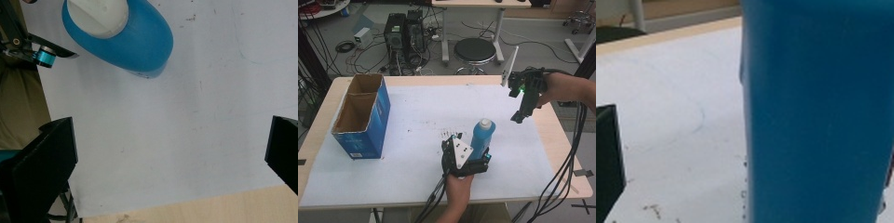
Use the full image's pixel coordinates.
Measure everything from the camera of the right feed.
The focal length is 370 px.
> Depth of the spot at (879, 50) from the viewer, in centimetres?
Approximately 7.6 centimetres.
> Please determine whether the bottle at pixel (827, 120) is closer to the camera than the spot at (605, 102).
yes
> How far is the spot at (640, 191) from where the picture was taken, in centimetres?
The camera is 24.2 centimetres from the spot at (640, 191).
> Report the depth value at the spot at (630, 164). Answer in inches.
Somewhere near 10.5 inches.
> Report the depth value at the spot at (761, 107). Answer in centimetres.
Somewhere near 9.0 centimetres.
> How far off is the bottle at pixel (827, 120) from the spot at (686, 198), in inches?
Just about 6.8 inches.
